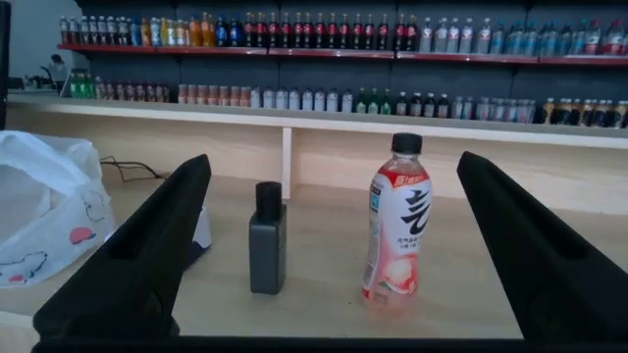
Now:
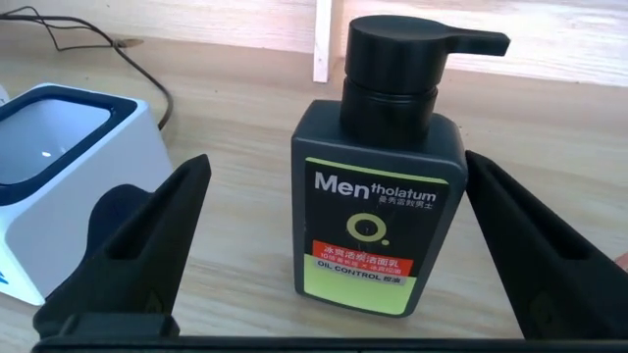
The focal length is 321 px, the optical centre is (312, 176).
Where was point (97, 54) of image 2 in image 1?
[147, 182]
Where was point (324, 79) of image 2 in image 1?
[288, 197]
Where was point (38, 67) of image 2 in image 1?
[117, 191]
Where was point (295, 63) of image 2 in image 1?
hidden
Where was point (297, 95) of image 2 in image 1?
hidden
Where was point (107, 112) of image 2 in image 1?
hidden
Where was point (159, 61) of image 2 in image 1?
hidden
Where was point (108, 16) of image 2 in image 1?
[157, 160]
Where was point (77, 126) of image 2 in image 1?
hidden
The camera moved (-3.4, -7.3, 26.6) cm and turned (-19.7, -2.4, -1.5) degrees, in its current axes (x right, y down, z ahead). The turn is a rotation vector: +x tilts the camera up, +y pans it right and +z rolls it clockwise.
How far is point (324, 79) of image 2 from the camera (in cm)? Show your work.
Same point in image 1: (288, 197)
Lens distortion: small
With the camera's turn undone = (288, 197) rotated by (19.7, 2.4, 1.5) degrees = (302, 84)
Parallax in x = 302 - 324 = -22 px
Pixels from centre = 302 - 312 = -10 px
Depth = (focal length * move right - pixels from centre * move ahead) / parallax = (321 * (-3.4) - (-10) * 26.6) / (-22) = (-1091.4 - (-266)) / (-22) = -825.4 / (-22) = 37.5 cm
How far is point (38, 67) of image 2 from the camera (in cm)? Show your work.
Same point in image 1: (117, 191)
Lens distortion: small
With the camera's turn undone = (117, 191) rotated by (19.7, 2.4, 1.5) degrees = (128, 74)
Parallax in x = 128 - 38 = 90 px
Pixels from centre = 128 - 312 = -184 px
Depth = (focal length * move right - pixels from centre * move ahead) / parallax = (321 * (-3.4) - (-184) * 26.6) / 90 = (-1091.4 - (-4894.4)) / 90 = 3803 / 90 = 42.3 cm
